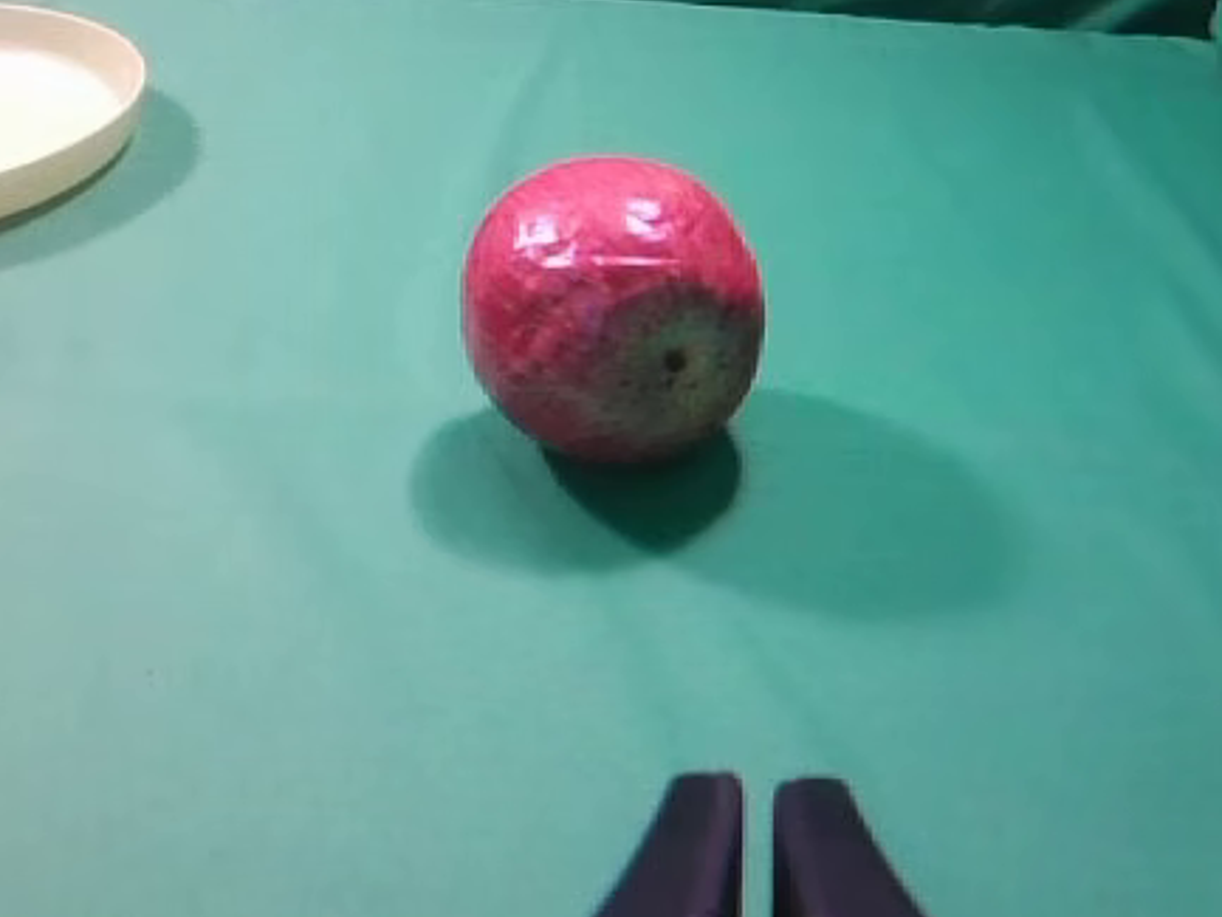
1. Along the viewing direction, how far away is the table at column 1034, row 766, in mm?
290 millimeters
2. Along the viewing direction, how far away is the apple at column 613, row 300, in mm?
311 millimeters
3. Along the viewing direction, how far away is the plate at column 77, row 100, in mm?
496 millimeters
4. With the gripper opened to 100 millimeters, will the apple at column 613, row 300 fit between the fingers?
Yes
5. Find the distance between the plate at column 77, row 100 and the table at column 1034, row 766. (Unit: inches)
16.2 inches
